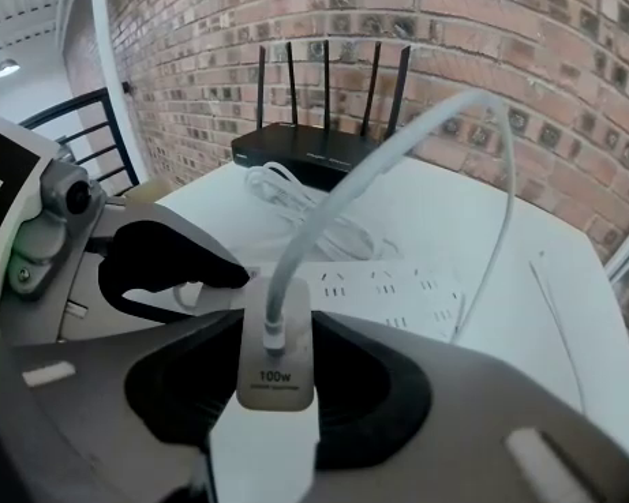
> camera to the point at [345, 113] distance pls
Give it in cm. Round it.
It's 42 cm away.
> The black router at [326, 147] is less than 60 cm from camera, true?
yes
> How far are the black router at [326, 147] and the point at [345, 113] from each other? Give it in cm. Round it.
~19 cm
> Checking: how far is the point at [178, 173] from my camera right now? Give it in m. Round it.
The point at [178, 173] sits about 1.02 m away.
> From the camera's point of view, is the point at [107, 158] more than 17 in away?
yes
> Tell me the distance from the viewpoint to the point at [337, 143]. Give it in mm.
The camera is 332 mm from the point at [337, 143].
